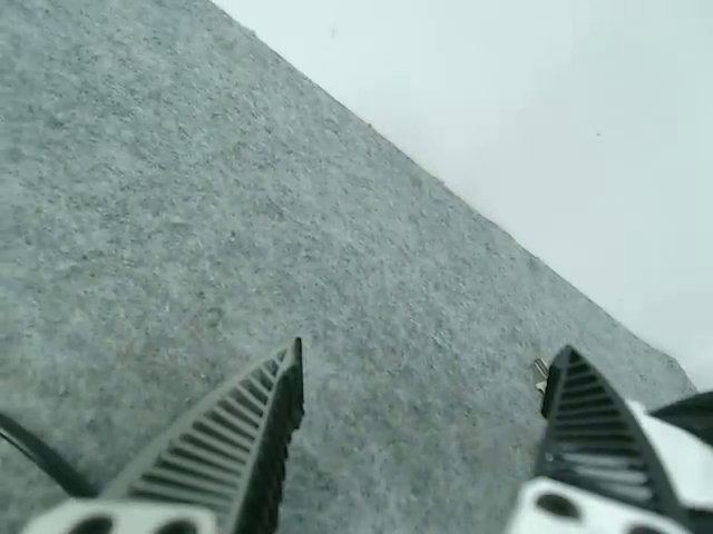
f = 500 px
Please compute the straight-line distance between the surface at column 380, row 185 and the surface at column 575, row 413. Somewhere around 0.228 metres.
Say whether the surface at column 287, row 515 sits closer to the lens than the surface at column 380, row 185 does. yep
Please report the distance between the lens and the surface at column 318, row 25. The camera is 0.336 metres from the surface at column 318, row 25.
what is distance of the surface at column 575, row 413 to the camera Its depth is about 0.098 metres.
Check: the surface at column 476, row 345 nearer than 0.6 metres to camera? yep
the camera and the surface at column 667, row 43 more than 0.2 metres apart? yep
